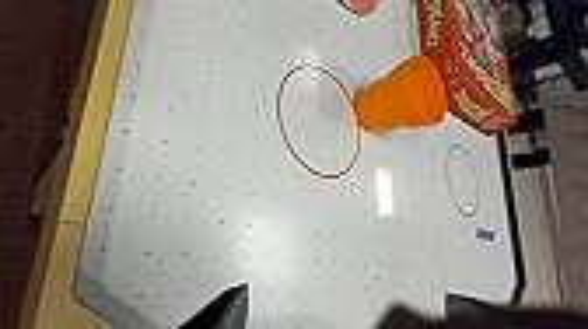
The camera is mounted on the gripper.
To move the red box at (467, 61) away from the middle of the image, do I slide it right or left?
[A] right
[B] left
A
If the camera swivels sideways, in which direction, left or right, is the orange cup-shaped bowl at (404, 92) lost before it is ever centred?
[A] left
[B] right
A
To push the red box at (467, 61) off the farther of the photo's left and right edges, which side of it do I poke, right or left?
[A] right
[B] left
A
